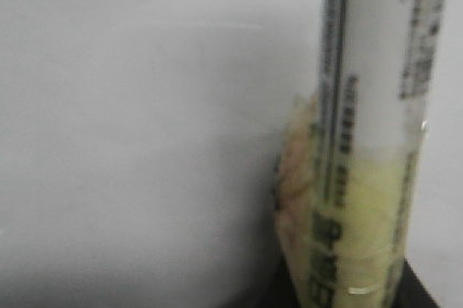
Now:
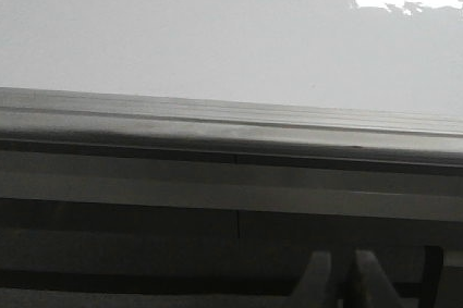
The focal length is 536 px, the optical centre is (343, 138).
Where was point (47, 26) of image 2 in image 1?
out of view
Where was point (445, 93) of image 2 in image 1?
out of view
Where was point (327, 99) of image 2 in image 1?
out of view
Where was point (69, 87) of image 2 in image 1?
out of view
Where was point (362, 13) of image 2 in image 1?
out of view
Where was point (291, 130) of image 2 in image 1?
out of view
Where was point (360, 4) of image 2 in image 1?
out of view
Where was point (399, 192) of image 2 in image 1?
out of view
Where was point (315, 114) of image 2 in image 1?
out of view
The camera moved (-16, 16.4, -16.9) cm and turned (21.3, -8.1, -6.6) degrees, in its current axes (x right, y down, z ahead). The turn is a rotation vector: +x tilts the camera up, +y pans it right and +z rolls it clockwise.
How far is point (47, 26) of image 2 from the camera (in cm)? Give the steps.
In image 1: out of view, so can't triangulate
Estimated depth ≈ 24.6 cm
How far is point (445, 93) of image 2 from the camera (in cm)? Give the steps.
In image 1: out of view, so can't triangulate
Estimated depth ≈ 25.0 cm
